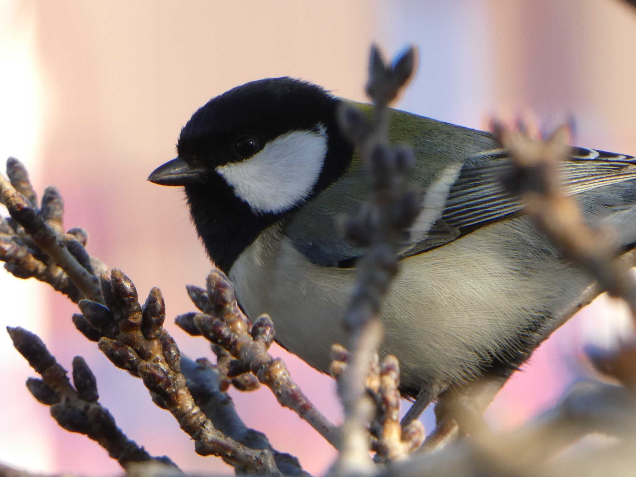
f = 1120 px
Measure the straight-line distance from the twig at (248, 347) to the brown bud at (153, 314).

2 centimeters

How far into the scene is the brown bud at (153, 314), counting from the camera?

20 centimeters

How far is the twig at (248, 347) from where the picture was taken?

20 centimeters

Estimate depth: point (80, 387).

21 centimeters

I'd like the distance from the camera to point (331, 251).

26 centimeters

